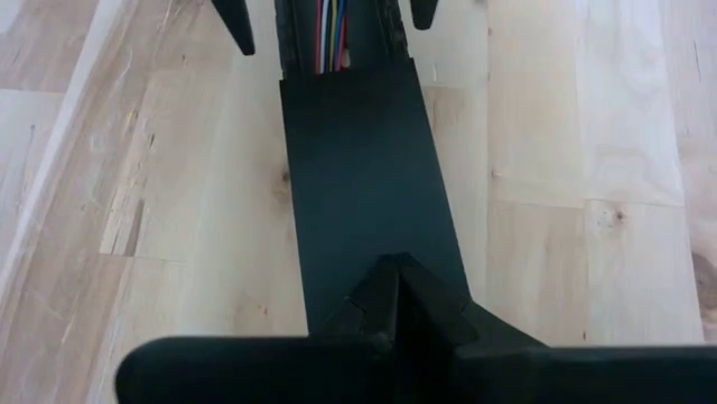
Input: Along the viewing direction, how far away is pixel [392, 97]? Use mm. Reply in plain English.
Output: Roughly 122 mm from the viewpoint.
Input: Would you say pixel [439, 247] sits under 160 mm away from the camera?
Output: yes
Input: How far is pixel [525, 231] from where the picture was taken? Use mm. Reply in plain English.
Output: Roughly 141 mm from the viewpoint.
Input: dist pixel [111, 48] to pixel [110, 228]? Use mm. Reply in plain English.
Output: Around 91 mm, point to point.
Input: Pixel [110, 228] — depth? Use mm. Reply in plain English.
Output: The depth is 152 mm.
